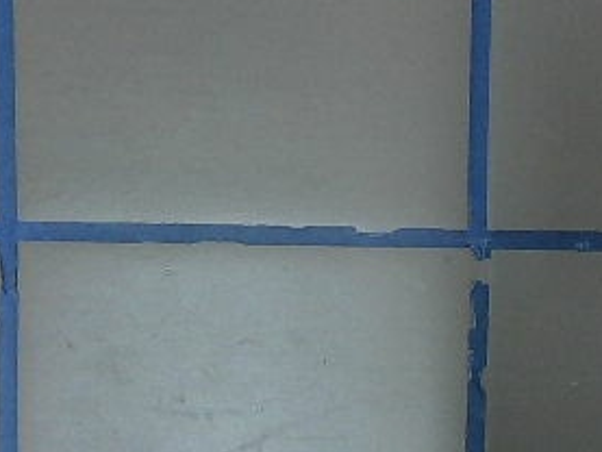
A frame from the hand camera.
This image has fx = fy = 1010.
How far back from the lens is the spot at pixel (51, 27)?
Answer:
Around 20.7 in.
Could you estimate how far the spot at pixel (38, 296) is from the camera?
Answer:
I'd say 21.0 in.
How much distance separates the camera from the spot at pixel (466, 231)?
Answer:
Roughly 20.1 in from the viewpoint.
